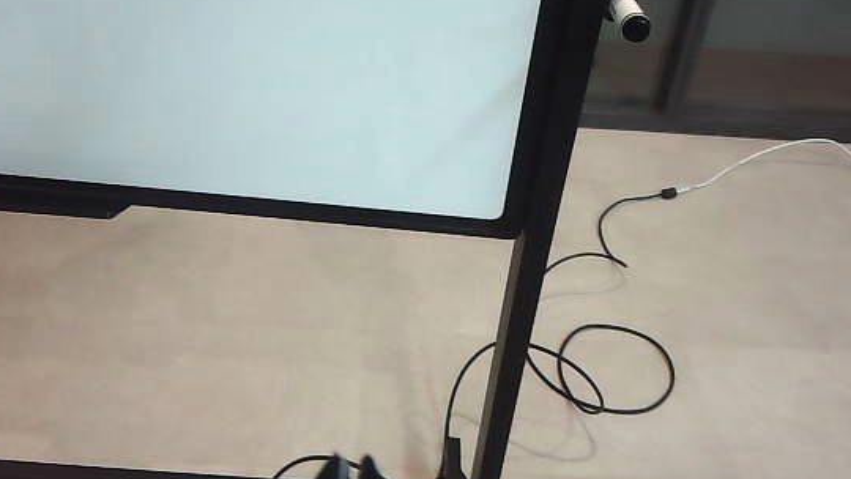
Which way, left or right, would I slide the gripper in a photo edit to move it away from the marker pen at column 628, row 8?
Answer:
left
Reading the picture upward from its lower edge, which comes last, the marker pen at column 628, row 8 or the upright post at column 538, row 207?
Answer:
the marker pen
